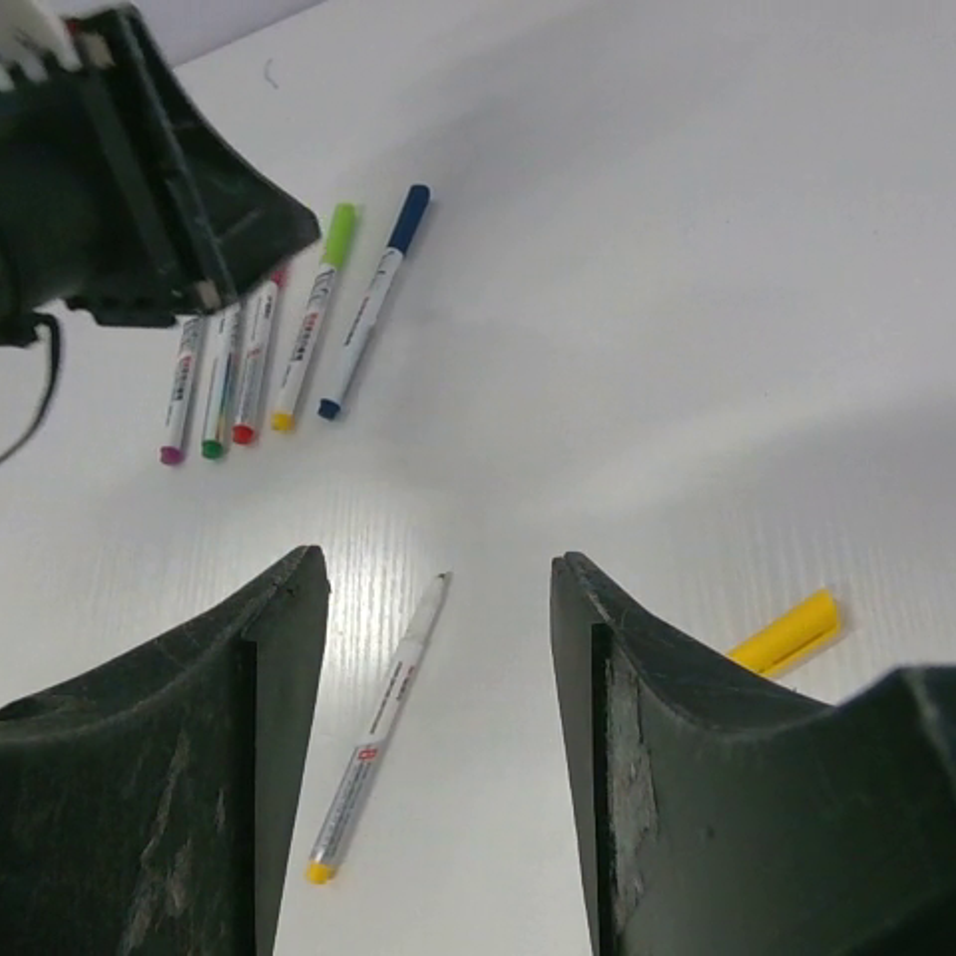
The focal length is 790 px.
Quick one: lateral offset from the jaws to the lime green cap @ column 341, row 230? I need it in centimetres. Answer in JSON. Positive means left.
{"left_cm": 7.0}
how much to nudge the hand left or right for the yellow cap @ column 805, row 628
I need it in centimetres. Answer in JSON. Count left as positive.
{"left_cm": -11.9}
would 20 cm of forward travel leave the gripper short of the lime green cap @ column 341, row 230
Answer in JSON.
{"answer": true}
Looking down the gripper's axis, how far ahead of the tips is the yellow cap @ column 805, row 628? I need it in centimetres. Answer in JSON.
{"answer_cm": 4.7}
